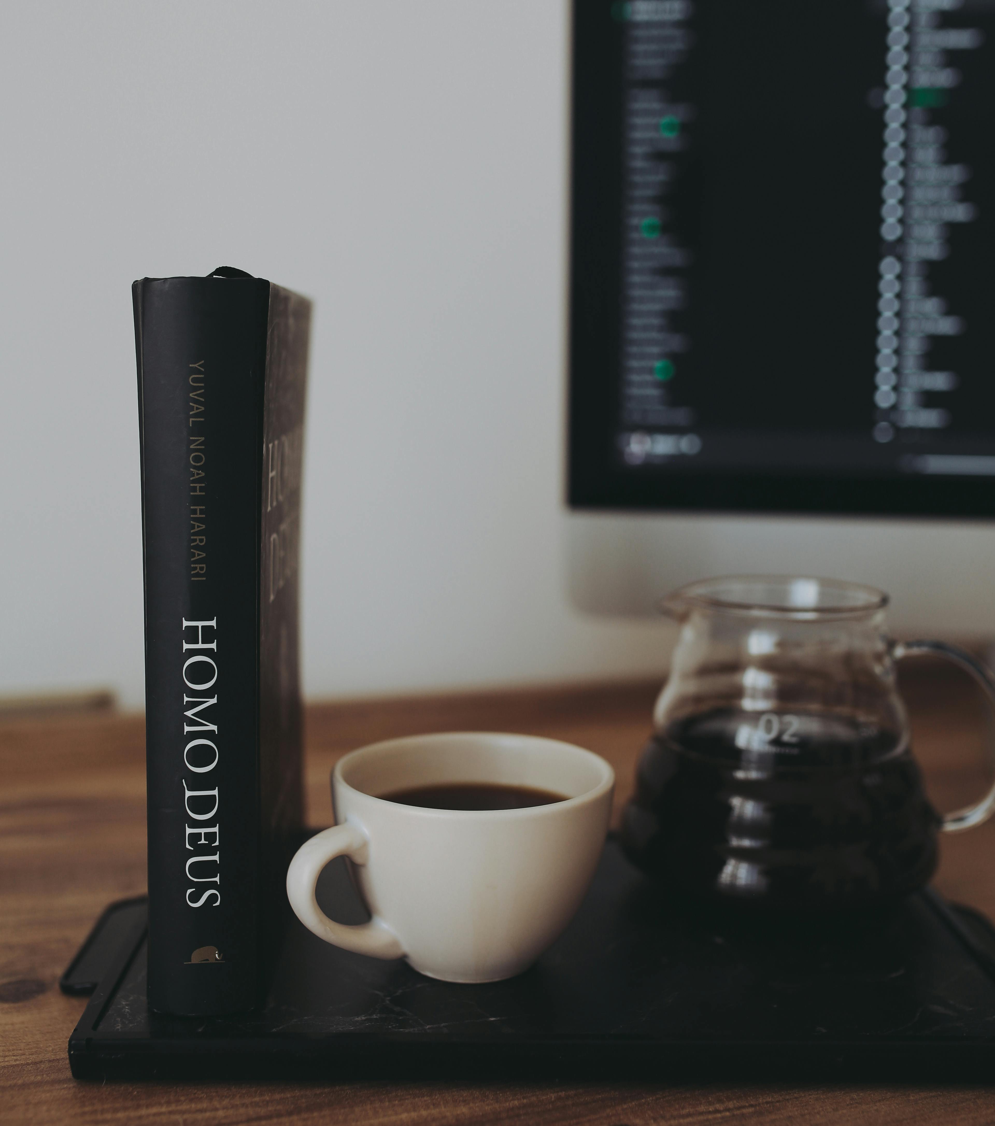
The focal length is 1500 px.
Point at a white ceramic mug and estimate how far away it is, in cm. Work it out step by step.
Pixel: (458, 852)
Edges: (287, 893), (607, 816)
Span in the image = √((607 − 287)² + (893 − 816)²) = 329 px
Real span ≈ 10.8 cm
Depth = focal length × real span ÷ span in the image = 1500 × 10.8 ÷ 329 = 49.2 cm
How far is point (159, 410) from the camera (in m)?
0.465
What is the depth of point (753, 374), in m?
0.693
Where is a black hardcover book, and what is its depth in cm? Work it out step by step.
Pixel: (222, 627)
Edges: (216, 1010), (222, 273)
Span in the image = √((222 − 216)² + (1010 − 273)²) = 737 px
Real span ≈ 23.4 cm
Depth = focal length × real span ÷ span in the image = 1500 × 23.4 ÷ 737 = 47.6 cm
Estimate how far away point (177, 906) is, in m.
0.480
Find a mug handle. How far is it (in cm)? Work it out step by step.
Pixel: (307, 903)
Edges: (311, 838), (371, 957)
Span in the image = √((371 − 311)² + (957 − 838)²) = 133 px
Real span ≈ 4.4 cm
Depth = focal length × real span ÷ span in the image = 1500 × 4.4 ÷ 133 = 49.6 cm
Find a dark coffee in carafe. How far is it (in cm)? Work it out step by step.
Pixel: (780, 812)
Edges: (636, 796), (938, 828)
Span in the image = √((938 − 636)² + (828 − 796)²) = 304 px
Real span ≈ 11.0 cm
Depth = focal length × real span ÷ span in the image = 1500 × 11.0 ÷ 304 = 54.3 cm
